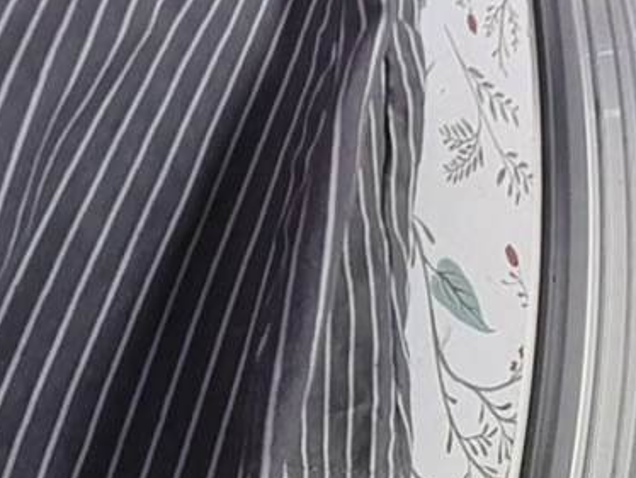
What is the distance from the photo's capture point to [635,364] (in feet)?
0.81

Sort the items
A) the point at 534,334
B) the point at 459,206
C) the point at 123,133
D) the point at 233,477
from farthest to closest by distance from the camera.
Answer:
the point at 534,334 > the point at 459,206 > the point at 123,133 > the point at 233,477

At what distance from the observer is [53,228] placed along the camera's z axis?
0.375 ft

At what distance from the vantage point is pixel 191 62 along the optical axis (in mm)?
137

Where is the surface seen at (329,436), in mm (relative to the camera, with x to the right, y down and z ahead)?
(3, 49, 138)

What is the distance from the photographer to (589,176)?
24.2cm

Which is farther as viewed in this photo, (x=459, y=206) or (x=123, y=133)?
(x=459, y=206)

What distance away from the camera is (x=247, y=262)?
125 millimetres

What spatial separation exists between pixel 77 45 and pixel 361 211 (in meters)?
0.09

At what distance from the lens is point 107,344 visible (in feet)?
0.39

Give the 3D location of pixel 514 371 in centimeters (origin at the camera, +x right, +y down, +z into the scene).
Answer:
(6.9, 4.6, 19.2)

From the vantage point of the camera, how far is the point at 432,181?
17.9 cm

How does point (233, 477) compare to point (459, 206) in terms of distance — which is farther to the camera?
point (459, 206)

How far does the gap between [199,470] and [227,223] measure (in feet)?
0.18

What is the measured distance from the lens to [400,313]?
0.16m

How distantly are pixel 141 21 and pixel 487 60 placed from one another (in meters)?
0.13

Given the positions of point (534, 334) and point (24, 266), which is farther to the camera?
point (534, 334)

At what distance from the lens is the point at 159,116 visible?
0.13 m

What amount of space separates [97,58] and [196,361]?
0.07 m

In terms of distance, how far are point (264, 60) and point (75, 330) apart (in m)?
0.08

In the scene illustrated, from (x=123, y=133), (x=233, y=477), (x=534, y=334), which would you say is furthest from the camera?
(x=534, y=334)

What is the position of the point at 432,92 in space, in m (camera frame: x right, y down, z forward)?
(0.038, -0.048, 0.185)
